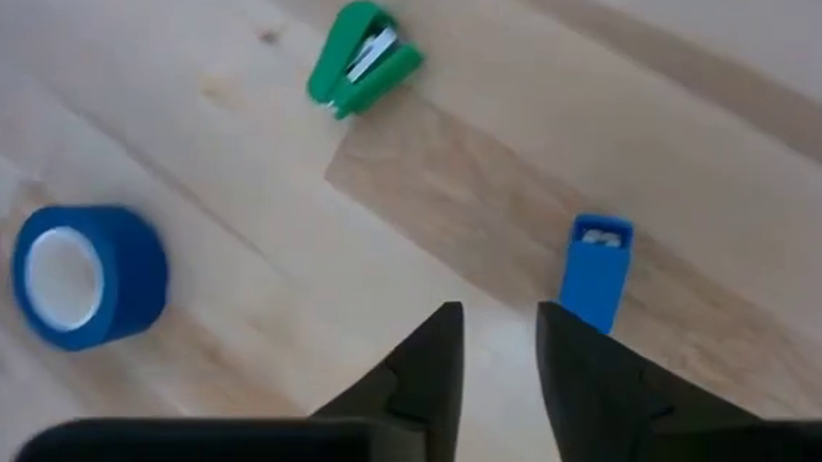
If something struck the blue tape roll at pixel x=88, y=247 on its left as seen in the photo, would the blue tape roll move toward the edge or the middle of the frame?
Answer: the middle
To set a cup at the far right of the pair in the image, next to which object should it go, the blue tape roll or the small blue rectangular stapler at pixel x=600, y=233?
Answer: the small blue rectangular stapler
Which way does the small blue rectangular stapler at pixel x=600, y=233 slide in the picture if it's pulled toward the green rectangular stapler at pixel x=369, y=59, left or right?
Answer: left
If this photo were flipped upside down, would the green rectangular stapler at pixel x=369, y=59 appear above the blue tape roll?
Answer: no
